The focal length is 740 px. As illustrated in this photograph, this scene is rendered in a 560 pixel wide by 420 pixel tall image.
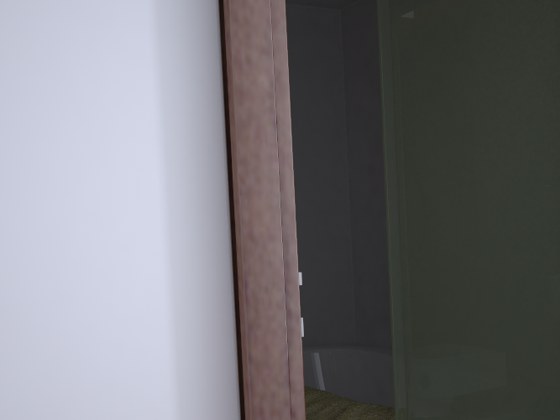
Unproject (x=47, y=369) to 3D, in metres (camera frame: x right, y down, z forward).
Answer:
(-0.27, 0.18, 0.86)

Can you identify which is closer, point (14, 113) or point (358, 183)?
point (14, 113)

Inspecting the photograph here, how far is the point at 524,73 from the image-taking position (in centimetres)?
170

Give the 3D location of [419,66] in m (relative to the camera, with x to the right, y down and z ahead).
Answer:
(0.38, -0.39, 2.03)

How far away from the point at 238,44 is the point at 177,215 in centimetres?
22

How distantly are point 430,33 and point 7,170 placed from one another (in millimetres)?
1405

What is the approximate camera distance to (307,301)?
4.05m

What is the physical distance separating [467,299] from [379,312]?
2.09 meters

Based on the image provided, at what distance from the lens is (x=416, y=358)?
2087mm

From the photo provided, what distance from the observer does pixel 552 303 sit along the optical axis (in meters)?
1.64

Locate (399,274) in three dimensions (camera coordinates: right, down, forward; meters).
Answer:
(0.35, 0.19, 2.14)

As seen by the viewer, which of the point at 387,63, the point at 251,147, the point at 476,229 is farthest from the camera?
the point at 387,63

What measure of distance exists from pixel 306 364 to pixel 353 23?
73.0 inches

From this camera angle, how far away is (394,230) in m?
2.14

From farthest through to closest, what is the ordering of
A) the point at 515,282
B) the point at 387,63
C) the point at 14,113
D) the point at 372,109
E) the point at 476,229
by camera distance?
the point at 372,109
the point at 387,63
the point at 476,229
the point at 515,282
the point at 14,113

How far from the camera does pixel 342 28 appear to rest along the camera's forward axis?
4.19 m

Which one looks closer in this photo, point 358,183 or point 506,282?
point 506,282

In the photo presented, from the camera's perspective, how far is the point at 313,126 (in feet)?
13.4

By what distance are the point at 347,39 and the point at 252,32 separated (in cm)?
332

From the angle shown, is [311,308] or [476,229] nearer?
[476,229]

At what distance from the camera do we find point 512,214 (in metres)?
1.74

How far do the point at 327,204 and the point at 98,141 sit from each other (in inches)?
128

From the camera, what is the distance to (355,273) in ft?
13.6
